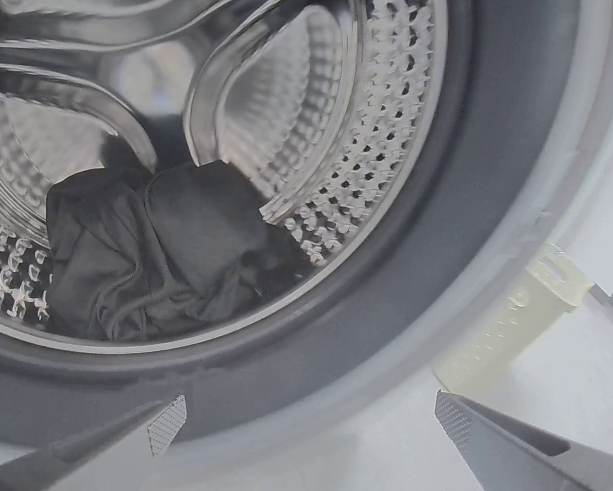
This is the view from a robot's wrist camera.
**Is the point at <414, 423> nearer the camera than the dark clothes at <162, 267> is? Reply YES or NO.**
NO

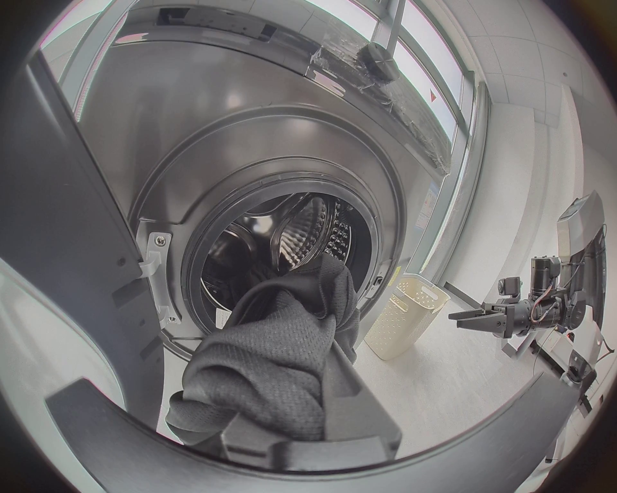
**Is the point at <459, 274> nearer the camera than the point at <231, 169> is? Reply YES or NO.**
NO

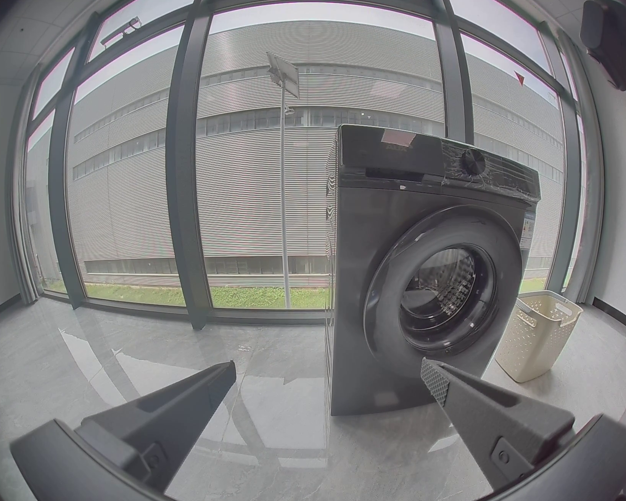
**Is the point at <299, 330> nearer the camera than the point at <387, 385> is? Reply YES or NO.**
NO

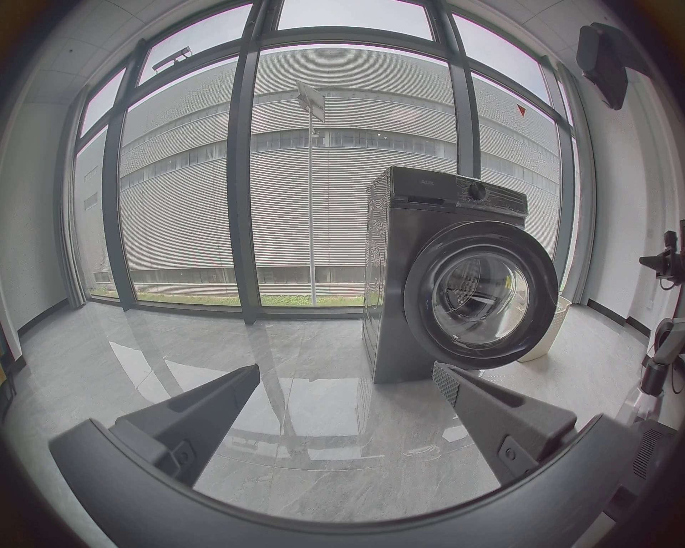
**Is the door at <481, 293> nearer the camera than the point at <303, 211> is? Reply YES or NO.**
YES

